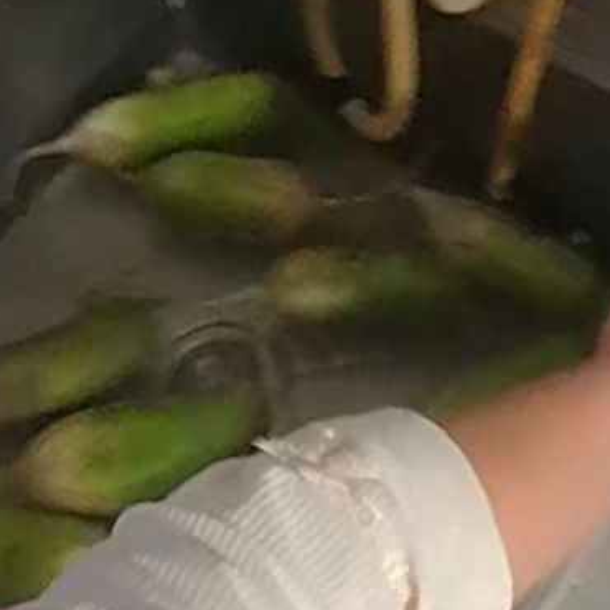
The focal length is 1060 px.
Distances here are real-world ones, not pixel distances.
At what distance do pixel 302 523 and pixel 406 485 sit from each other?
4.5 centimetres

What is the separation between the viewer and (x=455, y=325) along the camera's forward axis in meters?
0.861

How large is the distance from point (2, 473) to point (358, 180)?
37.2 centimetres

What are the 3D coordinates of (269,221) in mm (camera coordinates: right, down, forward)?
(-28, -65, 840)

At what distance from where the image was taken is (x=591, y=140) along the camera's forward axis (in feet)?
2.703

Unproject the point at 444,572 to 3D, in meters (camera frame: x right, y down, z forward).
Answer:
(0.049, 0.094, 0.363)

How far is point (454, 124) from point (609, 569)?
371 millimetres

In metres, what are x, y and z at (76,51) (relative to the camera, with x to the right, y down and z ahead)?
(-0.188, -0.207, 0.888)

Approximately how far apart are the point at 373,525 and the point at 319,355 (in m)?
0.499

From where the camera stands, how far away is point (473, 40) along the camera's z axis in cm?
83.4

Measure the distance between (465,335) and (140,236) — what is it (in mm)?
342

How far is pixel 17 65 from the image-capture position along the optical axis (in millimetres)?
825

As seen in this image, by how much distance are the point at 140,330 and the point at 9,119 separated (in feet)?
0.660

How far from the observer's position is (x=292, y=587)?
0.315m

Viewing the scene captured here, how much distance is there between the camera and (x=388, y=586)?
352 millimetres

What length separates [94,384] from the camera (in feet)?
2.657

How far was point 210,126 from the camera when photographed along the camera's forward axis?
2.952ft

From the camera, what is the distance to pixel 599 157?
2.707ft
